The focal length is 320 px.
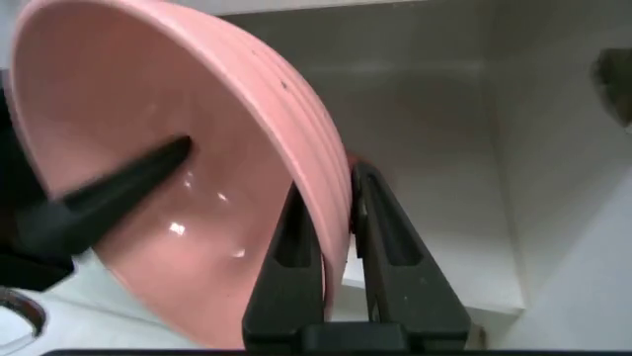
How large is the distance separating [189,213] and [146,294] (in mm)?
41

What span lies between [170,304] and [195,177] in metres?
0.06

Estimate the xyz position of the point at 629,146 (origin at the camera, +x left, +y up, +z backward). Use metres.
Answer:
(-0.195, 0.021, -0.197)

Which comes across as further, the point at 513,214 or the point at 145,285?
the point at 513,214

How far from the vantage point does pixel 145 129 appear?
0.15 meters

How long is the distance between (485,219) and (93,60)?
0.38 meters

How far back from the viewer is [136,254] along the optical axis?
0.498 feet

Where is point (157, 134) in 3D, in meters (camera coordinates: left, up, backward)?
(0.073, 0.022, -0.152)

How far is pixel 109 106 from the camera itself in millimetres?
138

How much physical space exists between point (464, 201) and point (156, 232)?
1.127 feet

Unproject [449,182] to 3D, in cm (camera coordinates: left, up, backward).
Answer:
(-17.1, -0.2, -40.5)

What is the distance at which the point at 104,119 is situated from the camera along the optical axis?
0.14 metres

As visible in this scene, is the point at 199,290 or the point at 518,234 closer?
the point at 199,290

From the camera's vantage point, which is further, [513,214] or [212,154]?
[513,214]

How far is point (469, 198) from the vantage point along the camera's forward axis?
1.265ft

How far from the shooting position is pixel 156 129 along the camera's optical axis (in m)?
0.15

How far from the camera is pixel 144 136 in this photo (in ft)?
0.49

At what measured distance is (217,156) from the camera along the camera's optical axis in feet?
0.52

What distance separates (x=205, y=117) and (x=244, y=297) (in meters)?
0.09

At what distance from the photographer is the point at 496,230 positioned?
0.35 meters

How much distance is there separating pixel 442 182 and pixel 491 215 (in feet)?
0.22
